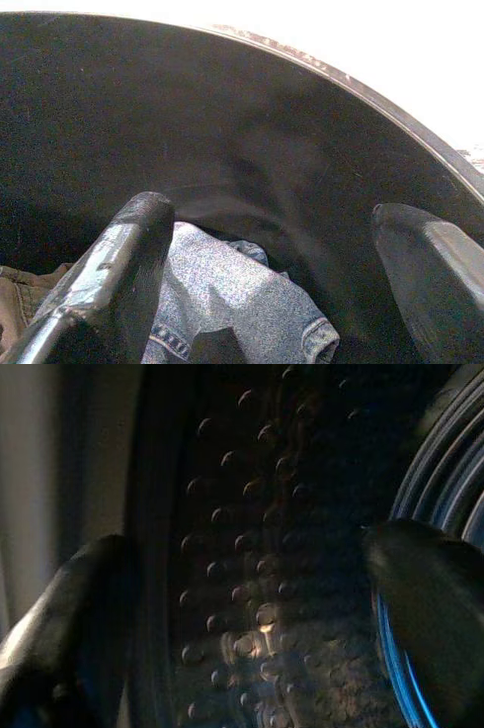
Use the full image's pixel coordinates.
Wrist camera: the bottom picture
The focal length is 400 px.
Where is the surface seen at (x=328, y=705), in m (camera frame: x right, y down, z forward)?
(0.097, 0.180, 0.449)

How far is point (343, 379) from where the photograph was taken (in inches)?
15.42

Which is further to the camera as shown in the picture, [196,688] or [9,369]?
[196,688]

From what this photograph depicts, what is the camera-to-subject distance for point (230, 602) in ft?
1.29

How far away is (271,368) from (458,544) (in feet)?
0.93

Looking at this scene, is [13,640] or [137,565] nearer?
[13,640]

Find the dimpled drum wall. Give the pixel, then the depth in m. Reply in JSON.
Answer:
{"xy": [268, 501], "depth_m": 0.400}

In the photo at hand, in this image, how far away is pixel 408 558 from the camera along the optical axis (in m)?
0.09

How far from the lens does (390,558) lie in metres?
0.09

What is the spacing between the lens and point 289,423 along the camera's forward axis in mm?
376

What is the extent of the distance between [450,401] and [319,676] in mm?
354

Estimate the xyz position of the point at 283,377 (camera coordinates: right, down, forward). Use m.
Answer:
(0.035, -0.142, 0.342)

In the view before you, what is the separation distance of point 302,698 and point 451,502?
0.31 m

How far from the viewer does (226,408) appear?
1.007 ft

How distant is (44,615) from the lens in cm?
6.4

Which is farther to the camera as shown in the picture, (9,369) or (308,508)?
(308,508)

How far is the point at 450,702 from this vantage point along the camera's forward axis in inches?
2.83
